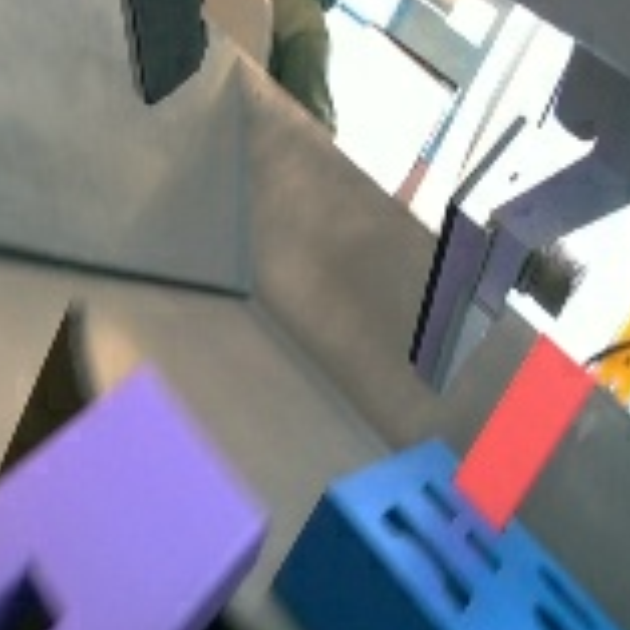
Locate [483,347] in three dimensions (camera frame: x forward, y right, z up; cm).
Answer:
(58.0, 15.1, -2.2)

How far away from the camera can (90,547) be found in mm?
148

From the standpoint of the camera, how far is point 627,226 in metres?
2.263

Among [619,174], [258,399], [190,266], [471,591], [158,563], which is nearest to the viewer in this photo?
[619,174]

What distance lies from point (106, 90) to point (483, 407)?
0.379 metres

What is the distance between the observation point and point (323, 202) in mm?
635

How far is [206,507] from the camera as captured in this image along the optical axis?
161 mm

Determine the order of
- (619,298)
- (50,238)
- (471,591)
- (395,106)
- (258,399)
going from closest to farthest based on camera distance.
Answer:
(471,591)
(50,238)
(258,399)
(619,298)
(395,106)

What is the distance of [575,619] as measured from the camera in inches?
16.01

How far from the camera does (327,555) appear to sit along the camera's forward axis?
0.978 feet

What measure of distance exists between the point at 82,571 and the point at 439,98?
8.458 feet

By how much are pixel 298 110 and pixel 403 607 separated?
1.500 ft

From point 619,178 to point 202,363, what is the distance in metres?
0.375

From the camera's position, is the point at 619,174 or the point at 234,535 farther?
the point at 234,535

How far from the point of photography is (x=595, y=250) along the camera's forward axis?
227.0 cm

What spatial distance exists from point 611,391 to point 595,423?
0.192 ft

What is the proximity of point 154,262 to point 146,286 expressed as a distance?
0.020m

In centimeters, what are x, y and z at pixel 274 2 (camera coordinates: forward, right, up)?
(172.7, -11.3, 65.1)

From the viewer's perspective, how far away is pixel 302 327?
624 mm

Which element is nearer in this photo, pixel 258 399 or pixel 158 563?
pixel 158 563

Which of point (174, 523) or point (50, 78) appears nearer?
point (174, 523)

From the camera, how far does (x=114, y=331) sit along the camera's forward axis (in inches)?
15.32

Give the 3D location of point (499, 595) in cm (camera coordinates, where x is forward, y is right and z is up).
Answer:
(34.8, 9.9, -11.4)
